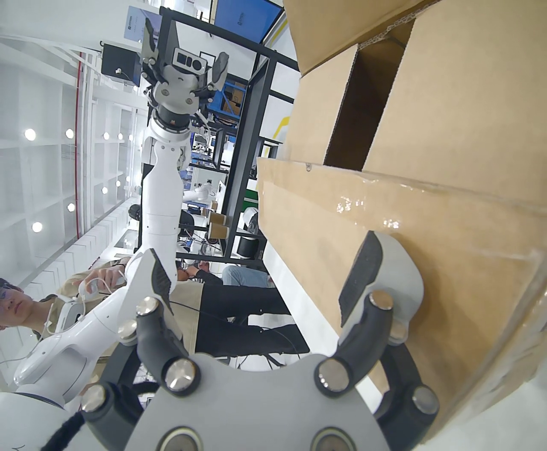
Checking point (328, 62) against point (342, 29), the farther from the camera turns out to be point (328, 62).
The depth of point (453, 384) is 7.2 centimetres.
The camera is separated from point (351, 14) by 16.6 centimetres.
